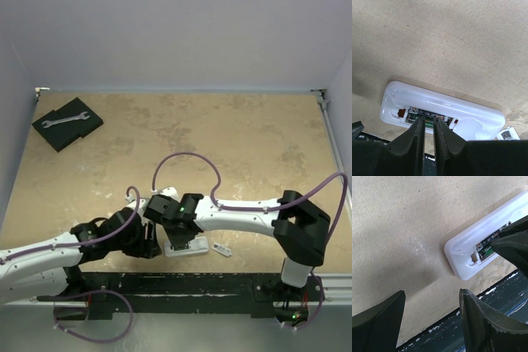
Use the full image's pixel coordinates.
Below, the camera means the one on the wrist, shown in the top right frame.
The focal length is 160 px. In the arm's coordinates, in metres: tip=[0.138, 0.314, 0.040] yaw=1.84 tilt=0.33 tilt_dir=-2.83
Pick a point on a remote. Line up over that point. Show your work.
Remote: at (420, 97)
Where the gripper would land: (429, 111)
Error right in the image: about -0.009 m
Error up in the image: about 0.017 m
Image right, in the arm's axes = (cos(yaw), sin(yaw)) = (cos(1.84), sin(1.84)) = (-0.266, 0.964)
Image up, in the arm's axes = (-sin(yaw), cos(yaw)) = (-0.964, -0.266)
Move = error right * image right + error up * image up = -0.009 * (-0.266, 0.964) + 0.017 * (-0.964, -0.266) = (-0.014, -0.013) m
New position = tip + move = (0.138, 0.314) + (-0.014, -0.013) = (0.124, 0.301) m
Length of the move = sqrt((-0.014)^2 + (-0.013)^2) = 0.019 m
Lined up to begin with (within 0.02 m)? 0.019 < 0.02, so yes
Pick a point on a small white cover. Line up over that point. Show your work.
Small white cover: at (508, 133)
Where the gripper would land: (429, 111)
Error right in the image: about 0.098 m
Error up in the image: about -0.049 m
Image right, in the arm's axes = (cos(yaw), sin(yaw)) = (cos(1.84), sin(1.84)) = (-0.266, 0.964)
Image up, in the arm's axes = (-sin(yaw), cos(yaw)) = (-0.964, -0.266)
Move = error right * image right + error up * image up = 0.098 * (-0.266, 0.964) + (-0.049) * (-0.964, -0.266) = (0.021, 0.108) m
New position = tip + move = (0.138, 0.314) + (0.021, 0.108) = (0.159, 0.422) m
Length of the move = sqrt(0.021^2 + 0.108^2) = 0.110 m
Lined up to begin with (within 0.02 m)? 0.110 >= 0.02, so no
